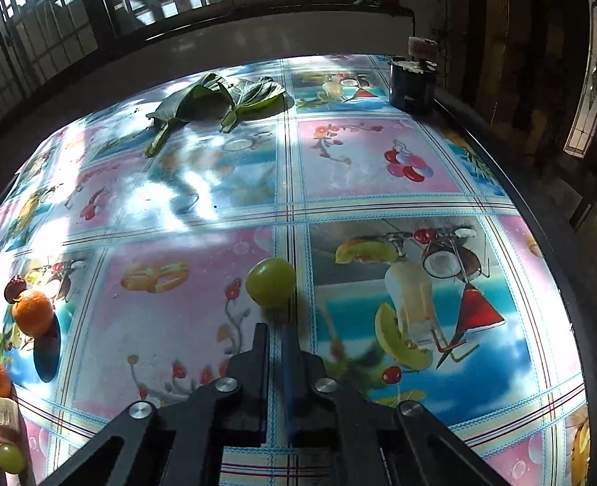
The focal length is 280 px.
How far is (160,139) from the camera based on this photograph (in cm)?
27.7

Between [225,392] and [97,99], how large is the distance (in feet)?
4.84

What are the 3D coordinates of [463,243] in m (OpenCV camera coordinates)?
(0.106, -0.002, 0.156)

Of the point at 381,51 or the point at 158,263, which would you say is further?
the point at 381,51

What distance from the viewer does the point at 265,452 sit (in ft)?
0.31

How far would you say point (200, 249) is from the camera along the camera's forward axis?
170 mm

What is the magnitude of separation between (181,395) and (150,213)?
0.481 ft

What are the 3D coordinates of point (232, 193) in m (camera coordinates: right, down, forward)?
(-0.049, -0.038, 0.203)

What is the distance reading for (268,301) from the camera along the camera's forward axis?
131 mm

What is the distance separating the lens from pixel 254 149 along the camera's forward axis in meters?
0.24

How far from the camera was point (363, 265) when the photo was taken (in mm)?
153

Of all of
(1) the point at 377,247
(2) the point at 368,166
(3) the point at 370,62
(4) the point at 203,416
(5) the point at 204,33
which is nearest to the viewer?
(4) the point at 203,416

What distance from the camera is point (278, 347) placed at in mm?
127

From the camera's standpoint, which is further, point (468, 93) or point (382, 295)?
point (468, 93)

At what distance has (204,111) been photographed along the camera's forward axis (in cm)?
31.8

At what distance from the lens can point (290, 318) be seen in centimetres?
13.6

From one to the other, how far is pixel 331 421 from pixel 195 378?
82mm

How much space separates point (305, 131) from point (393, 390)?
0.23m

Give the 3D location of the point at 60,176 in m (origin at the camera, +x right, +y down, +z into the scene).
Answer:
(-0.350, -0.110, 0.290)

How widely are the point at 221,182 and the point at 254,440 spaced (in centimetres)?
19.1

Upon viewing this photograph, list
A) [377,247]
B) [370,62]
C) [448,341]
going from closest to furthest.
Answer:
[448,341], [377,247], [370,62]

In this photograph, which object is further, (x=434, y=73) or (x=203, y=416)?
(x=434, y=73)

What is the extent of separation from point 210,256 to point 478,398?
0.565ft
